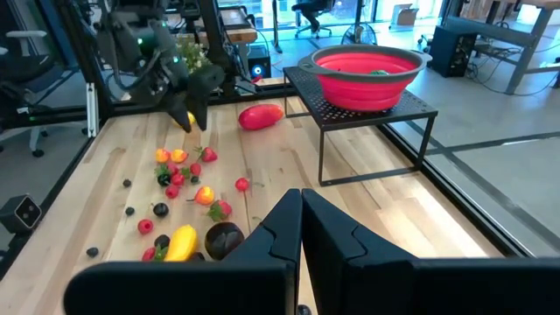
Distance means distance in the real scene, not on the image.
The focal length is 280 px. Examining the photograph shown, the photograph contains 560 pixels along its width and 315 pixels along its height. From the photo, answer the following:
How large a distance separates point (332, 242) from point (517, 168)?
2400 mm

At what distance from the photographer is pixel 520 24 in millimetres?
2781

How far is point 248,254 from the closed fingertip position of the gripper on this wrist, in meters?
0.052

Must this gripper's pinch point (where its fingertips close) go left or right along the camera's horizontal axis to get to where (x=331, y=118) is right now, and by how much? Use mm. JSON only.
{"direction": "right", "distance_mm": 81}

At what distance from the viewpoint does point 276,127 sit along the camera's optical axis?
2.455 feet

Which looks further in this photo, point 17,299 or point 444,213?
point 444,213

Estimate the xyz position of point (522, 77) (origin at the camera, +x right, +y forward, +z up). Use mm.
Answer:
(2330, 2675, 758)

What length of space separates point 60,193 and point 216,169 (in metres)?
0.305

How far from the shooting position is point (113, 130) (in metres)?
0.767

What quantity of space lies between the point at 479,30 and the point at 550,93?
3.024 feet

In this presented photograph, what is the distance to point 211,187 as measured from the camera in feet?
1.823

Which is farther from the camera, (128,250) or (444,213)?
(444,213)

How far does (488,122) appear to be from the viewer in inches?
93.69

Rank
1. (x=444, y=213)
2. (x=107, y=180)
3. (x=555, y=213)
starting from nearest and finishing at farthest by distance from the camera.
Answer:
(x=444, y=213) → (x=107, y=180) → (x=555, y=213)

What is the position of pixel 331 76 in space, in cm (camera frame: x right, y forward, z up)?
(8.4, 44.6, 12.6)

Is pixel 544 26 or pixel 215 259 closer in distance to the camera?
pixel 215 259

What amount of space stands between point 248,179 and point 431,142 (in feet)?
6.592

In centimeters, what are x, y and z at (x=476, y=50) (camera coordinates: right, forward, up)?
(209.4, 296.5, 112.6)

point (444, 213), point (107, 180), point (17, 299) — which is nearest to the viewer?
point (17, 299)

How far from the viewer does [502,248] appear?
0.415 meters

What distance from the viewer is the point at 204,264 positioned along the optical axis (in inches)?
1.38

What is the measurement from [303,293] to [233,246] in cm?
11.3

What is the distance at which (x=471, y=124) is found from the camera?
7.710ft

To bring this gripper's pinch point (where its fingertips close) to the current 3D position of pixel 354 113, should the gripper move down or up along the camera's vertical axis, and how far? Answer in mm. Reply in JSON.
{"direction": "up", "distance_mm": 95}

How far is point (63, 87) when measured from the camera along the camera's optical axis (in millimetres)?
3109

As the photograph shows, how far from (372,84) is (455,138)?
7.023 feet

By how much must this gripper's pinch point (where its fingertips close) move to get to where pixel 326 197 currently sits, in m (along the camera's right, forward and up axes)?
(0.080, 0.415, -0.055)
